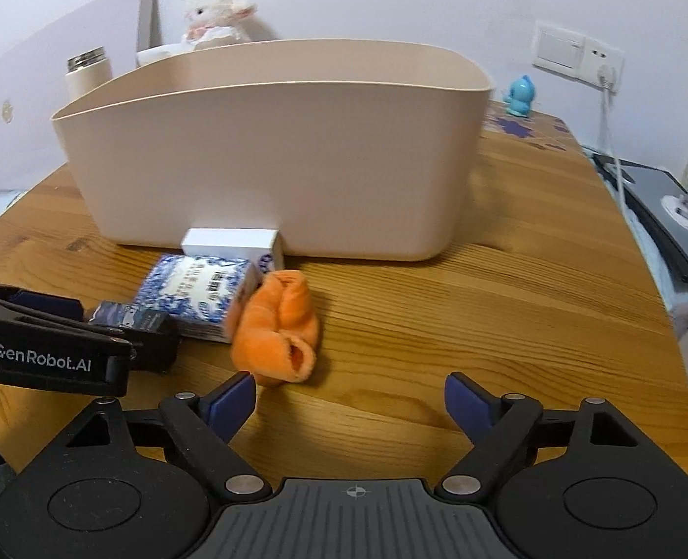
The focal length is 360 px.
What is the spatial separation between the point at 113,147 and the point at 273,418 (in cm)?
17.6

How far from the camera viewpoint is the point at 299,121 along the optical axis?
0.16 m

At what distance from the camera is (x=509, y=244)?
25.6 centimetres

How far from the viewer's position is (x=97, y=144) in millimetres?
175

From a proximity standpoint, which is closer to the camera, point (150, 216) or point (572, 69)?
point (150, 216)

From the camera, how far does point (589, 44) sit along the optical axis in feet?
1.42

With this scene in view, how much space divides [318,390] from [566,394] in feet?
0.43

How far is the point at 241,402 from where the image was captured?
0.371 ft

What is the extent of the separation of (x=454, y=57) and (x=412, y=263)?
18.4 cm

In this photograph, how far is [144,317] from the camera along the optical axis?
6.64 inches

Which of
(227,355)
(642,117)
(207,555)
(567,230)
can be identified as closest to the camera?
(207,555)

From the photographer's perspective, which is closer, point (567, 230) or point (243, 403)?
point (243, 403)

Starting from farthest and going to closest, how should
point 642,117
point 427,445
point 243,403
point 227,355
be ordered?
1. point 642,117
2. point 227,355
3. point 427,445
4. point 243,403

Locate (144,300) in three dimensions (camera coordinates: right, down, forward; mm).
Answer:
(-111, 11, 184)

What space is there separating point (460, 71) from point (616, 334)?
0.23 m

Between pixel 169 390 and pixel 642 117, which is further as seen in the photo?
pixel 642 117

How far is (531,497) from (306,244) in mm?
189

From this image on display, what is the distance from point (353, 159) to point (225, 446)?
0.473 ft

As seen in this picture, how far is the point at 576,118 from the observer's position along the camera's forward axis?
0.54m

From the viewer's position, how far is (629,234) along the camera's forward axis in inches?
10.90

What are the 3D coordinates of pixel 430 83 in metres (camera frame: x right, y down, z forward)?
(0.078, -0.180, 0.298)

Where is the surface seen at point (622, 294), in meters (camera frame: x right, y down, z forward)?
(0.208, 0.009, 0.218)

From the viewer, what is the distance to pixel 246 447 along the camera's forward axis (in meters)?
0.15
